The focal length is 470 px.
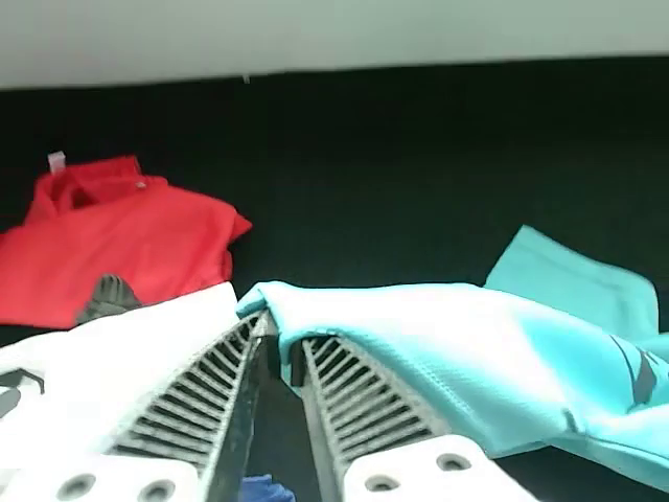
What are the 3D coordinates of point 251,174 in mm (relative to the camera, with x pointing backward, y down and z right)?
(-511, -75, -77)

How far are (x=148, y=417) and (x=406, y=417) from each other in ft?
0.151

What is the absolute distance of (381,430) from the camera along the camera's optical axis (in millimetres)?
84

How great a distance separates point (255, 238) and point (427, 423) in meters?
0.401

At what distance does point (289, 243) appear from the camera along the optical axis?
0.453 m

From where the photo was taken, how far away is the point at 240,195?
0.506 meters

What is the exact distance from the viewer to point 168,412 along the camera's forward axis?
0.088 m

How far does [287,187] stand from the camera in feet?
1.579

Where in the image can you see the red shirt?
(116, 241)

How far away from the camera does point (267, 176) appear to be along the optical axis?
50.1cm

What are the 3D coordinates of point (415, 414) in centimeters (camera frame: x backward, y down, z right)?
(-8.6, 3.1, 1.7)

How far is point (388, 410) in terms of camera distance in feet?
0.288

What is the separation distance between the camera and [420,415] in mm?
86

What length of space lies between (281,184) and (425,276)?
0.612ft

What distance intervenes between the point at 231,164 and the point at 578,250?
0.354 metres
